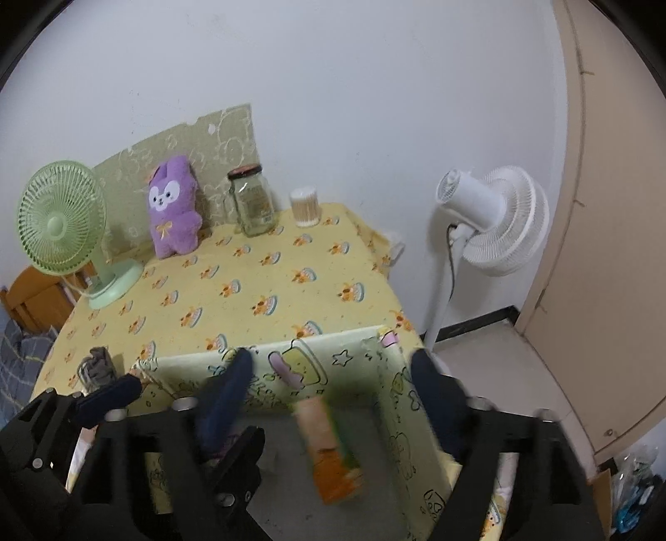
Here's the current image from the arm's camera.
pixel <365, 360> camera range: 0.168 metres.
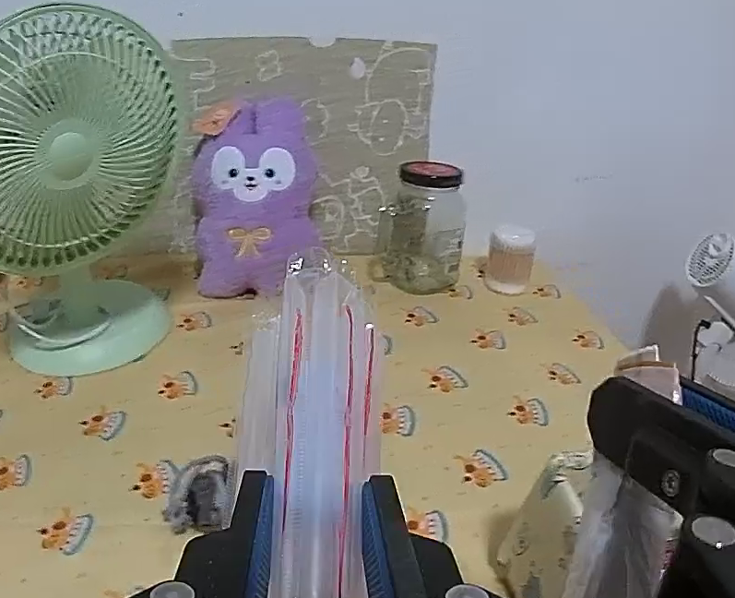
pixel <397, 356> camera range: 0.531 metres.
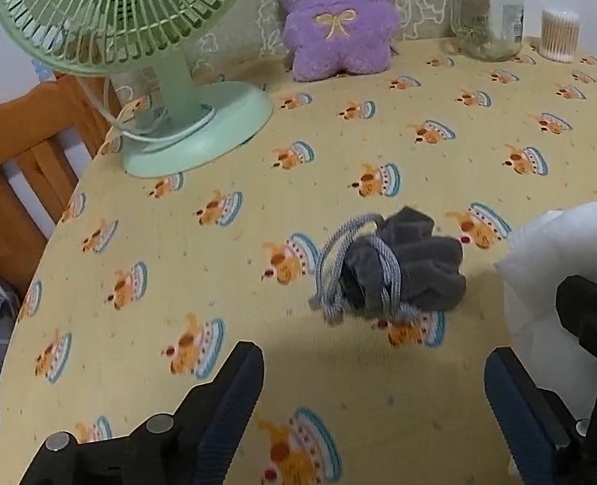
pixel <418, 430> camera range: 0.142 metres.
